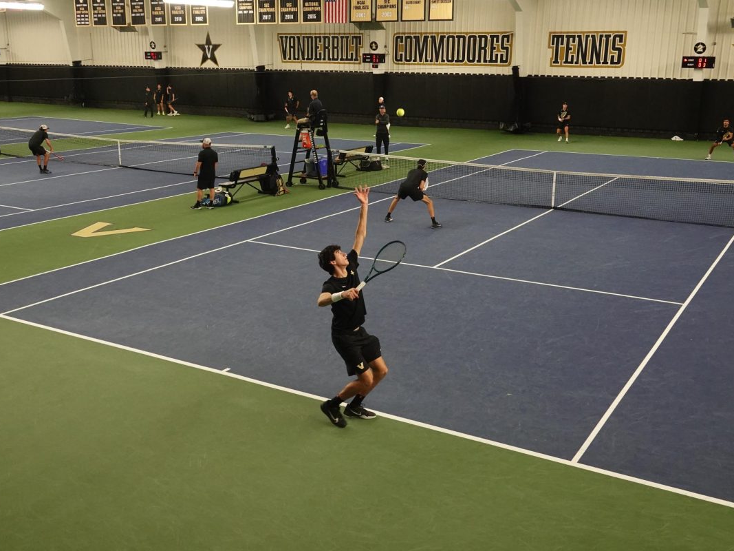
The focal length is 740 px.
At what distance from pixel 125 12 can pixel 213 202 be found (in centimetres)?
2612

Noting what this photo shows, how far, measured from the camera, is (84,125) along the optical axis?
38.2 meters

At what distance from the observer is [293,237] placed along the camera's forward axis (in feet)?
52.9

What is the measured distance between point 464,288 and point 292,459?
19.6ft

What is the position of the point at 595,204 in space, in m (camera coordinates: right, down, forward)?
(5.95, -1.85, 19.46)

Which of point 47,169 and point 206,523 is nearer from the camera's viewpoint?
point 206,523

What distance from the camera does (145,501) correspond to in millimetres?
6622

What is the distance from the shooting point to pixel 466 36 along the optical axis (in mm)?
35370

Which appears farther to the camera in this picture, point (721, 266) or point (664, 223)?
point (664, 223)

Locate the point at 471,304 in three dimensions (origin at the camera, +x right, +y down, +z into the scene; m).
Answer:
(1.66, 0.45, 11.83)

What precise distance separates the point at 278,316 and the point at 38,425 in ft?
13.4

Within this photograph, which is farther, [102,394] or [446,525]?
[102,394]

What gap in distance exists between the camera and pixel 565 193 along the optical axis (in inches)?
823

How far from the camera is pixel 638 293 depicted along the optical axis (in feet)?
40.3

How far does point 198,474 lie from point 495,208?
13.5 metres

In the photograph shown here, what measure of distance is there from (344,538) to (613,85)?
98.8 ft

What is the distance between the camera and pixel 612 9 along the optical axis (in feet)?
103

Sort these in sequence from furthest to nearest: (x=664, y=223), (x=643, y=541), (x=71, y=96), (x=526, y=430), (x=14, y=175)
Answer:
1. (x=71, y=96)
2. (x=14, y=175)
3. (x=664, y=223)
4. (x=526, y=430)
5. (x=643, y=541)

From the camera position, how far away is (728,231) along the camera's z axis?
16.4 m

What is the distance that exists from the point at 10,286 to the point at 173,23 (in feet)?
94.4

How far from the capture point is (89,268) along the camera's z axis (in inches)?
547

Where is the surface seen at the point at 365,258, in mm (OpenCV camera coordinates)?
(-27, -330, 14555)

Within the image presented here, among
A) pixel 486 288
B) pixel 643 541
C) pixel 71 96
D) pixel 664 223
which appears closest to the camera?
pixel 643 541
